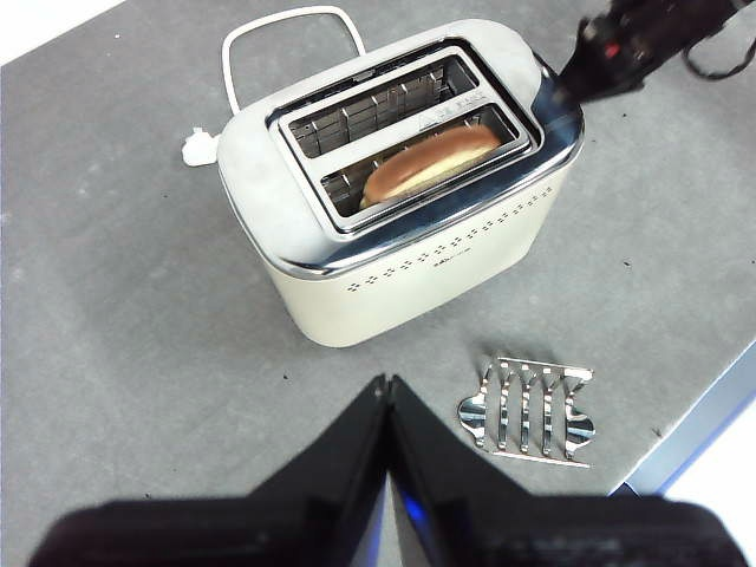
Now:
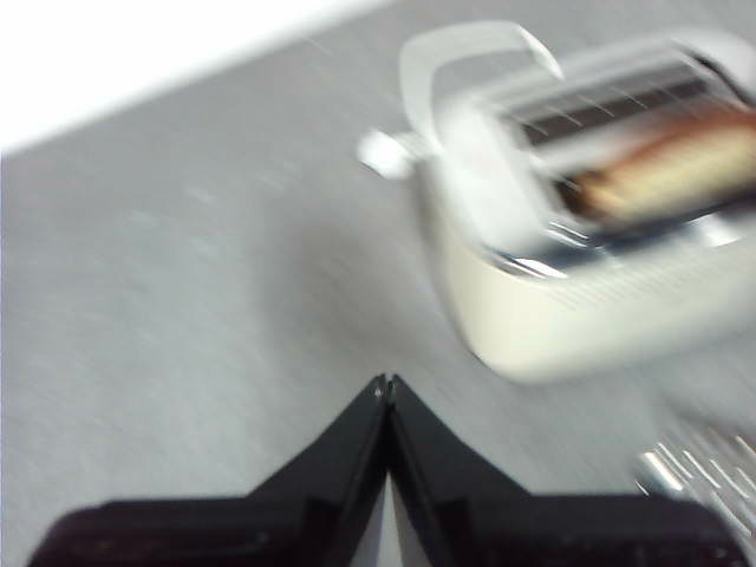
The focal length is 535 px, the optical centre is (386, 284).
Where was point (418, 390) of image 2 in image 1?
[261, 378]
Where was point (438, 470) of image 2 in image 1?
on the gripper
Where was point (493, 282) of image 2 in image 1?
[288, 283]
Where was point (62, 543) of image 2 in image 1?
on the gripper
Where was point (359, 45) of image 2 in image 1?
[153, 25]
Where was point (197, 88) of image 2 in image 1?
out of view
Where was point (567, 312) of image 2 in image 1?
[363, 295]
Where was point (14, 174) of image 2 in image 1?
out of view
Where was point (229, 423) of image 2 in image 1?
[76, 449]
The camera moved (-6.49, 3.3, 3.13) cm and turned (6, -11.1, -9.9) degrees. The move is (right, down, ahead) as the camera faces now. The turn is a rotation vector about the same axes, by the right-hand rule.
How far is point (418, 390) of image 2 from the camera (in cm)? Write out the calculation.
In image 1: (261, 378)
Lens distortion: small
Without the rotation = (261, 378) rotated by (-6, 11.1, 9.9) degrees = (346, 419)
Parallax in x = 346 - 418 = -72 px
Pixels from centre = 346 - 386 = -40 px
Depth = (focal length · move right - pixels from centre · move ahead) / parallax = (535 · (-6.49) - (-40) · 3.13) / (-72) = (-3472.15 - (-125.2)) / (-72) = -3346.95 / (-72) = 46.5 cm
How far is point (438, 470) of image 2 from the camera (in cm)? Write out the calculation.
In image 1: it moves with the camera, so can't triangulate
Depth by eye ≈ 8.5 cm
